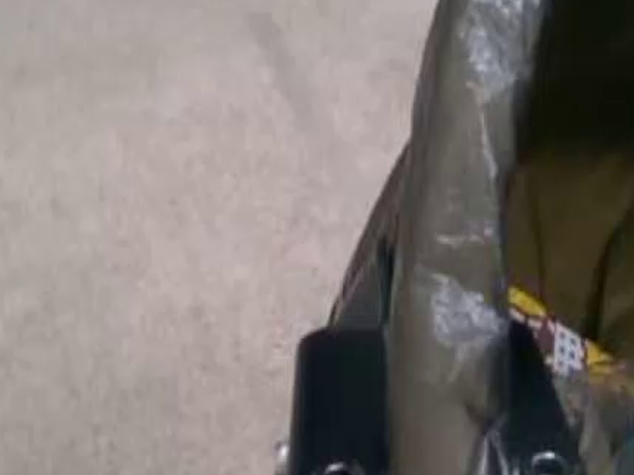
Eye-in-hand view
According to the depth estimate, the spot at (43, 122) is 105.3 cm from the camera.
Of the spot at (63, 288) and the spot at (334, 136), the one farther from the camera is the spot at (334, 136).
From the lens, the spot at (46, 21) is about 125.1 cm away.
